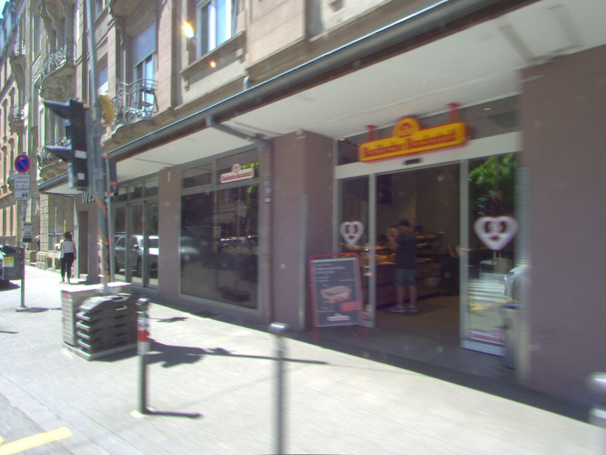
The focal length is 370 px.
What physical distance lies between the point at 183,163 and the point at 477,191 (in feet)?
36.0

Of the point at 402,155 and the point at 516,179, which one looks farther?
the point at 402,155

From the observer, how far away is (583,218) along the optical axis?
10.4ft

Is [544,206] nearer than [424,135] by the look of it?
Yes

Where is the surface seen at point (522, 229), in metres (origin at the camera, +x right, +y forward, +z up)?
(2.05, 3.49, -0.02)

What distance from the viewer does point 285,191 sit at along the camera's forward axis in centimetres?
587

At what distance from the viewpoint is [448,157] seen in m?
4.65

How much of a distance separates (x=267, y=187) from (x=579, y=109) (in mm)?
4182

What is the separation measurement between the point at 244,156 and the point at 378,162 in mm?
3054

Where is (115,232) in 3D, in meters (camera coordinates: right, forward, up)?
(-5.72, 11.31, -0.16)

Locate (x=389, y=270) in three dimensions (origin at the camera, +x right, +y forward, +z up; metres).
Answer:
(1.58, 6.78, -0.76)

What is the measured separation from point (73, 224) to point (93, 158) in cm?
1232

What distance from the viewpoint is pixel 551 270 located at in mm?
3322

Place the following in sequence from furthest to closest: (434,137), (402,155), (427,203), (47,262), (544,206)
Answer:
(47,262) > (427,203) > (402,155) > (434,137) > (544,206)

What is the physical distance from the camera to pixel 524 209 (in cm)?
349

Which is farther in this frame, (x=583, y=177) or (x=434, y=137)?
(x=434, y=137)

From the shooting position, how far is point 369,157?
536cm

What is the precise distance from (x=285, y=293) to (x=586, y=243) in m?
3.84

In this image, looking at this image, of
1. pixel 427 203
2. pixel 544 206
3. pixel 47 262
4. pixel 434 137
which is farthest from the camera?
pixel 47 262

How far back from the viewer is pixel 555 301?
327 cm

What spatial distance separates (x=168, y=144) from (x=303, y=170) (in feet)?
8.24

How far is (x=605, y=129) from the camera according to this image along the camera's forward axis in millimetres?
3094

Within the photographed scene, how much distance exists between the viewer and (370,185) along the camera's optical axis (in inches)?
494
